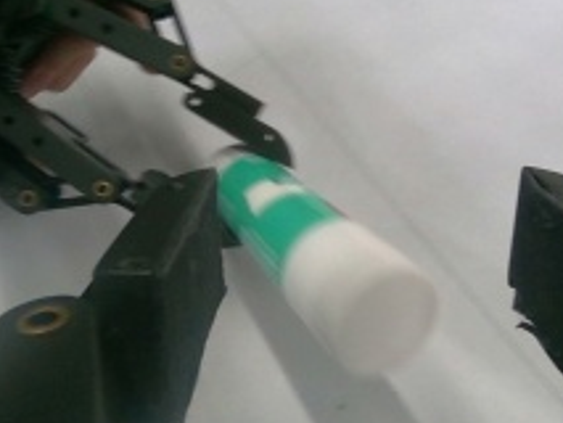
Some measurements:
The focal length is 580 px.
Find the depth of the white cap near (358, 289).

118 millimetres

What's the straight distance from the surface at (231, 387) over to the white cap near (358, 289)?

100 millimetres

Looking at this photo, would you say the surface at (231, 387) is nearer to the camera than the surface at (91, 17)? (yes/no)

no

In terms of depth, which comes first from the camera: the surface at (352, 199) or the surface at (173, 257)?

the surface at (173, 257)

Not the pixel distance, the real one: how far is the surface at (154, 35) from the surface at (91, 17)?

18 millimetres

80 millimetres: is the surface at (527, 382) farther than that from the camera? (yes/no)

yes

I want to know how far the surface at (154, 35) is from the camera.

172 millimetres

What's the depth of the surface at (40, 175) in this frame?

182 millimetres

